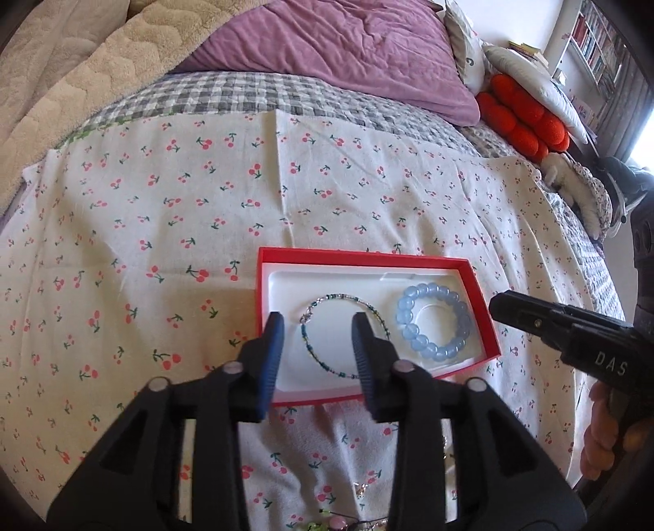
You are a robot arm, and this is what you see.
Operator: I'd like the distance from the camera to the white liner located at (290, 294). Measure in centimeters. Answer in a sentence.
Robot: The distance between the lens and the white liner located at (290, 294) is 15.5 centimeters.
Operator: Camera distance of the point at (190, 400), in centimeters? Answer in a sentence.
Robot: The point at (190, 400) lies at roughly 6.5 centimeters from the camera.
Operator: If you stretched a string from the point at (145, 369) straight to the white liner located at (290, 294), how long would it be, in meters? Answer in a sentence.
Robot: distance from the point at (145, 369) to the white liner located at (290, 294) is roughly 0.109 meters
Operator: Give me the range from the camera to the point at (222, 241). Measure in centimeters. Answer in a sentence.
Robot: Relative to the camera, the point at (222, 241) sits at a depth of 19.6 centimeters.
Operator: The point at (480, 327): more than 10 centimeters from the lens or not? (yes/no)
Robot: yes
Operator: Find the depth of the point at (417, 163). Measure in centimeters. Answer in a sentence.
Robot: The point at (417, 163) has a depth from the camera of 31.5 centimeters.
